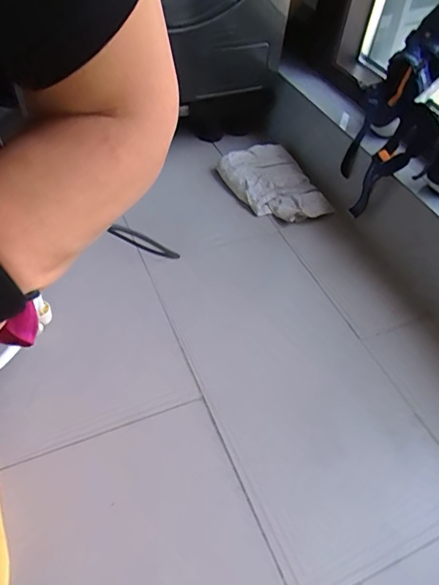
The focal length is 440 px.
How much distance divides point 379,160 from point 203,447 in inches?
23.42

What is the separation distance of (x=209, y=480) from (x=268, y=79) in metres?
0.90

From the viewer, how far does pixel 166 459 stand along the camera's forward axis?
2.066 ft

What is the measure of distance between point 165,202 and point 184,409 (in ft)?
1.81

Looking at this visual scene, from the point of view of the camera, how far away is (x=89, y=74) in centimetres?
22.4

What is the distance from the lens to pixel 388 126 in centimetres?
85.7

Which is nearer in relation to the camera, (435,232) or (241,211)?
(435,232)

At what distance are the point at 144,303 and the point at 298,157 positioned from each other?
0.55m

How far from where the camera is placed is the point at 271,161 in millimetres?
1027

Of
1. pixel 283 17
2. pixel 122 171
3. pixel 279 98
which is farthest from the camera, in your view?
pixel 279 98

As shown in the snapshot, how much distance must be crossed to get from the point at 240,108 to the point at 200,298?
52.3 cm

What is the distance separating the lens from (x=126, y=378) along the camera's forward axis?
0.68 metres

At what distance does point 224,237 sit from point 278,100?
0.37m

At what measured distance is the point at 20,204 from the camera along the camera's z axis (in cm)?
23.2

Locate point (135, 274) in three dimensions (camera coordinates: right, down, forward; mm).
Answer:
(-155, -33, 810)

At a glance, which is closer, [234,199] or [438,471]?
[438,471]

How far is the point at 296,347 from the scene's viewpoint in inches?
33.16

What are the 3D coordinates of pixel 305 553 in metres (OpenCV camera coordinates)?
(0.107, 0.324, 0.542)

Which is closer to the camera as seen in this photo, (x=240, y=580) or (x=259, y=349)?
(x=240, y=580)

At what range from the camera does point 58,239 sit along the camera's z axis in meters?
0.24

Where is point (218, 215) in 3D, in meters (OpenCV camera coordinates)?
(-0.003, -0.178, 1.005)

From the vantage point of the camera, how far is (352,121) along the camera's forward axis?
1.00 m

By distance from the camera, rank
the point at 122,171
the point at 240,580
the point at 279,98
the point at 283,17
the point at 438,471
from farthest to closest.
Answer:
the point at 279,98 → the point at 283,17 → the point at 438,471 → the point at 240,580 → the point at 122,171
